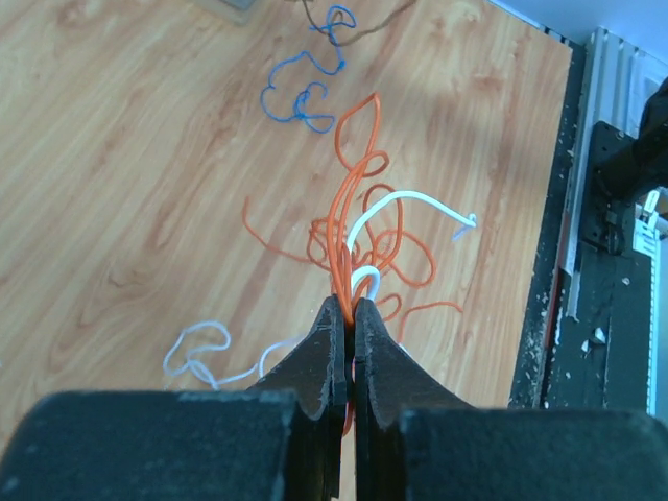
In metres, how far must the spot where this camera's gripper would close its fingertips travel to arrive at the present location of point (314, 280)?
0.277

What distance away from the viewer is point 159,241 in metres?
0.401

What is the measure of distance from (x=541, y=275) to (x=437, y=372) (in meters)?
0.179

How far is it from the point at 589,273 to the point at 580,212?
0.081m

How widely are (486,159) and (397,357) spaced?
0.494m

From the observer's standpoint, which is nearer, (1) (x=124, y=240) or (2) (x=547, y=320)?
(1) (x=124, y=240)

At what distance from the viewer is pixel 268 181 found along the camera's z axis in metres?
0.451

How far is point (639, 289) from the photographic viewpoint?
0.514 metres

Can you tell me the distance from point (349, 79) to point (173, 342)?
34.8 centimetres

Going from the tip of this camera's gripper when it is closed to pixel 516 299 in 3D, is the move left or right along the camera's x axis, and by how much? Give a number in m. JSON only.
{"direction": "right", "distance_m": 0.189}

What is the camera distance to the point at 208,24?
505 millimetres

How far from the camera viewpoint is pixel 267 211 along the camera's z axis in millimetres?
438

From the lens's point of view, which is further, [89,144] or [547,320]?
[547,320]

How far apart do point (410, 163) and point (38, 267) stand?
14.49 inches

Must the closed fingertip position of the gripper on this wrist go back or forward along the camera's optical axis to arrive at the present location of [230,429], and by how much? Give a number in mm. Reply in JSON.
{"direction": "back", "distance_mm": 116}

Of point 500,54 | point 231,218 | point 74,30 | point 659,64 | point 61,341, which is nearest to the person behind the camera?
point 61,341

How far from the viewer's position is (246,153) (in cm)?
45.6

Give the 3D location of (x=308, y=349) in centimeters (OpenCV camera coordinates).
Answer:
(-0.5, 2.1, 9.8)

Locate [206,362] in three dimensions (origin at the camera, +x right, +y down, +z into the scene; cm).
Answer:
(-10.5, 9.2, 37.4)

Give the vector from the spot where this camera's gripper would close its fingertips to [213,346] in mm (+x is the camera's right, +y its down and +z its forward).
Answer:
(-106, 61, 231)

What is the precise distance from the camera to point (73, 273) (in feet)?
1.226

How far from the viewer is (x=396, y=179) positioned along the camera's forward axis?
0.492 meters

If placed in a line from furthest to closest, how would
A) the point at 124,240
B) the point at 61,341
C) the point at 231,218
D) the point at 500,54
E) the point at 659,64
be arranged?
the point at 659,64
the point at 500,54
the point at 231,218
the point at 124,240
the point at 61,341

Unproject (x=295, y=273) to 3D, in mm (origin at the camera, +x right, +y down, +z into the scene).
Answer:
(-35, 22, 422)

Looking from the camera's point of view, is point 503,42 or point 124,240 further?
point 503,42

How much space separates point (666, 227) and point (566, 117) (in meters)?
0.195

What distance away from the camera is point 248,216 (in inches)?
17.00
